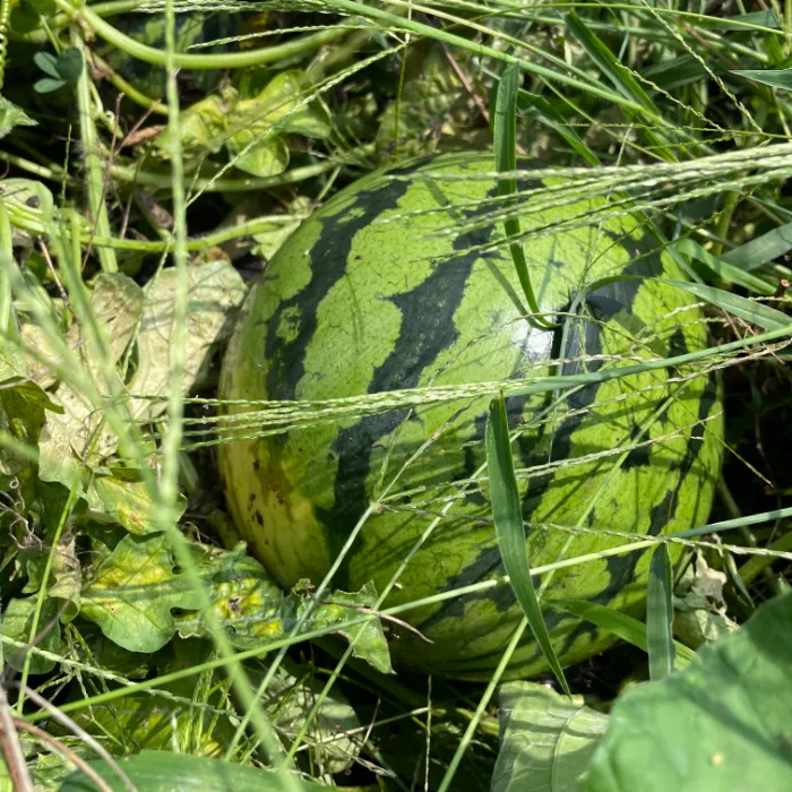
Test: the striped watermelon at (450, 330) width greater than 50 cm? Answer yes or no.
No
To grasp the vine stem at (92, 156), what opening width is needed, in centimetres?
0.7 cm
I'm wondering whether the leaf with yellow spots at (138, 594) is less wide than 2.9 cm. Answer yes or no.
No
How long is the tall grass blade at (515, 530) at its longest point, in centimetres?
11.8 cm
